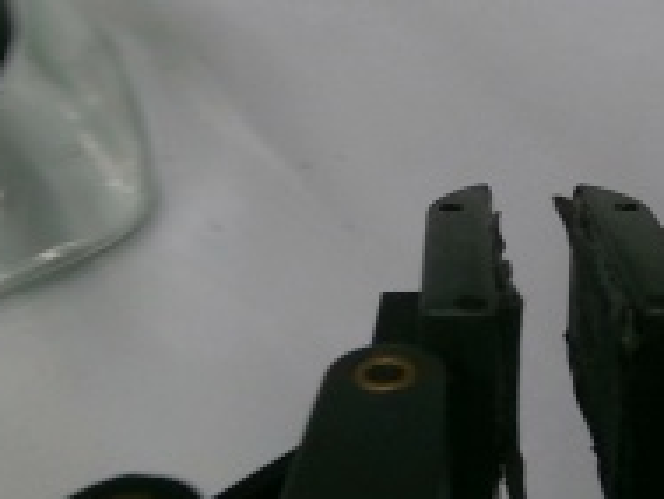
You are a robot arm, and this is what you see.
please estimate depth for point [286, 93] About 215 mm from the camera.
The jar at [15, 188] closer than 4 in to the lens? No.
